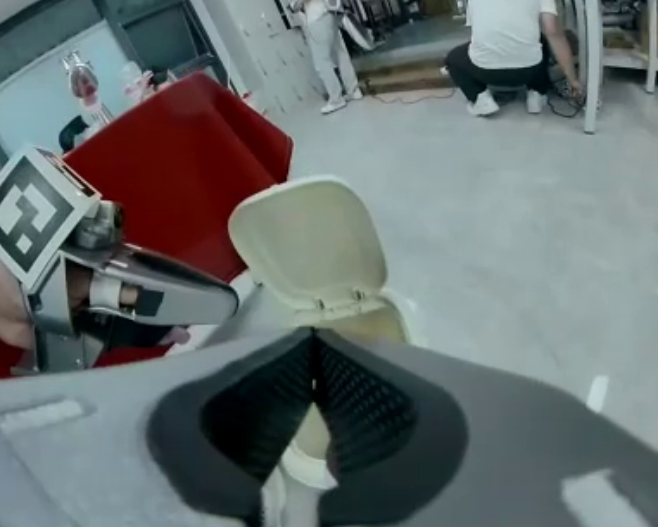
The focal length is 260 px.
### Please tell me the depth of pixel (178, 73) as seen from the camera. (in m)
2.193 m

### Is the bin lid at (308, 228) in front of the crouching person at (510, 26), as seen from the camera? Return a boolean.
true

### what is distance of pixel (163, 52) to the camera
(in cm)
197.3 cm

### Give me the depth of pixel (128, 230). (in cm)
26.1 cm

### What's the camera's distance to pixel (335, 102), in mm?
2299 mm

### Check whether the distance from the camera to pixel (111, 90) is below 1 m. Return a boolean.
false

